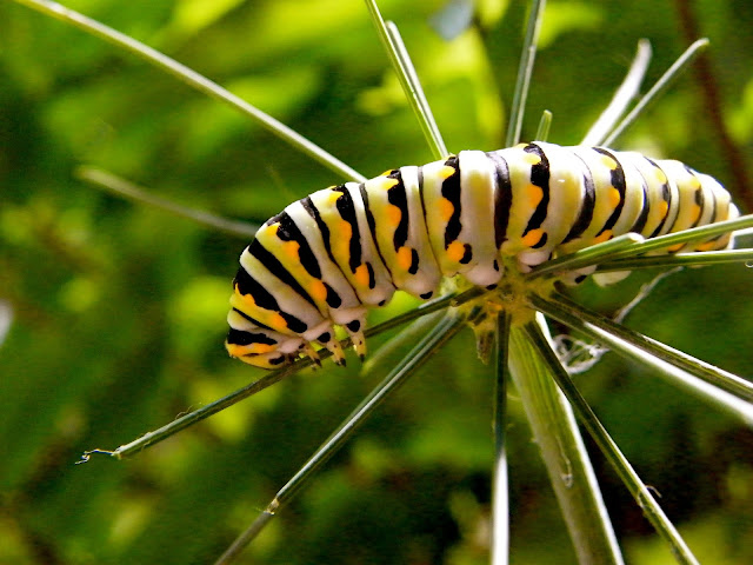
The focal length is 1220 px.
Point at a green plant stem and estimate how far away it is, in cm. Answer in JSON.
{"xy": [270, 380], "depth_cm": 9.7}
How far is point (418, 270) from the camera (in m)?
0.110
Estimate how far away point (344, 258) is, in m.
0.108
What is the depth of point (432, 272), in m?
0.111
